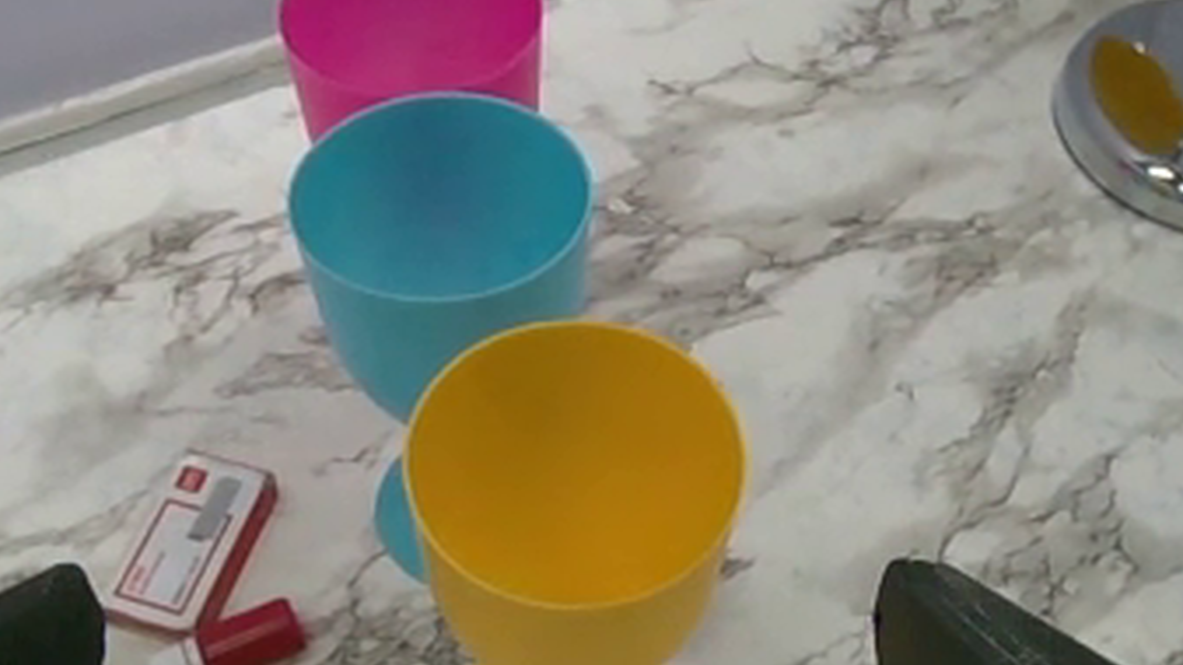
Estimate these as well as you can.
The actual distance between the red marker at pixel (236, 649) and the small red-and-white box at pixel (204, 526) is close to 53mm.
The object referred to as the small red-and-white box is roughly 67mm long.
